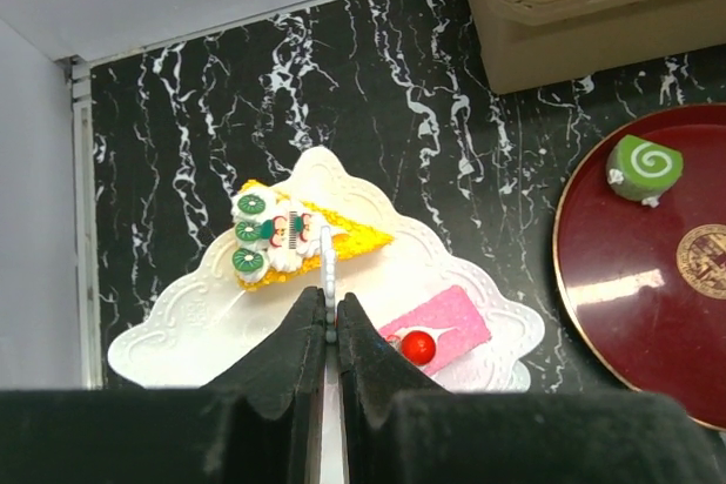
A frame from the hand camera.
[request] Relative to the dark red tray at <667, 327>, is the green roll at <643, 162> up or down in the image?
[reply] up
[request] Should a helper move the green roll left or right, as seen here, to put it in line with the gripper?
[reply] left
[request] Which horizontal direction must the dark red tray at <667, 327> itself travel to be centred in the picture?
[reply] left
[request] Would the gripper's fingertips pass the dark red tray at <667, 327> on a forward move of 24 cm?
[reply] yes
